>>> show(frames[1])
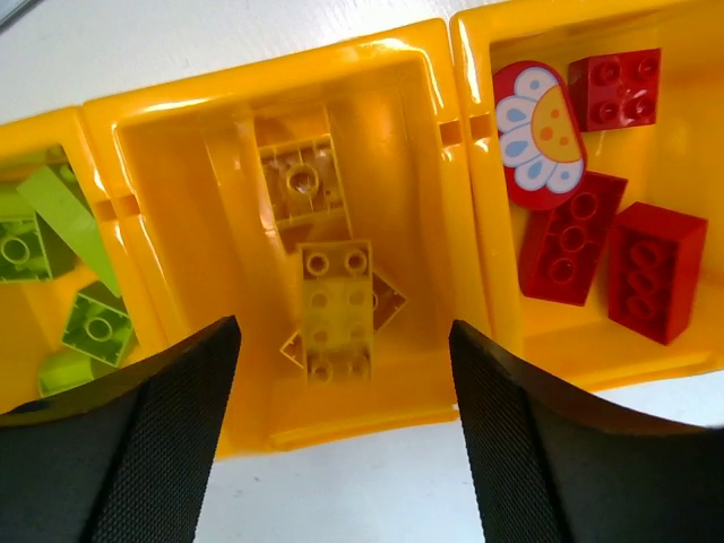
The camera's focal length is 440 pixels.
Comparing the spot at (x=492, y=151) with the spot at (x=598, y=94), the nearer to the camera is the spot at (x=492, y=151).
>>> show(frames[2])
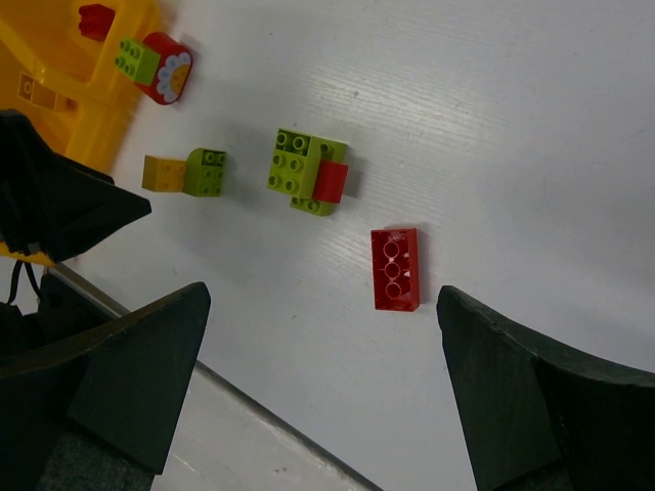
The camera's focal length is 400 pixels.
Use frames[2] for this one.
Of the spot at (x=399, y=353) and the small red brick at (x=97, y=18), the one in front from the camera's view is the spot at (x=399, y=353).
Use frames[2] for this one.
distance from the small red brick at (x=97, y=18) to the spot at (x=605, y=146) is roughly 51 centimeters
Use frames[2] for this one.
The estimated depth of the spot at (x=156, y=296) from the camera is 48 centimeters.
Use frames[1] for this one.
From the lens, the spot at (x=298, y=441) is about 22 centimeters away.
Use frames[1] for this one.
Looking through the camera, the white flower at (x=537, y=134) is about 18 centimeters away.
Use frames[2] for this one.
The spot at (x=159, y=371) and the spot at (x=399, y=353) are 26 centimeters apart.
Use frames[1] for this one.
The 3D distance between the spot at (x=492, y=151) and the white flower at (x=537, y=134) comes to 5 centimeters.
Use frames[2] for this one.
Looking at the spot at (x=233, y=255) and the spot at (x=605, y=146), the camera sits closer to the spot at (x=605, y=146).
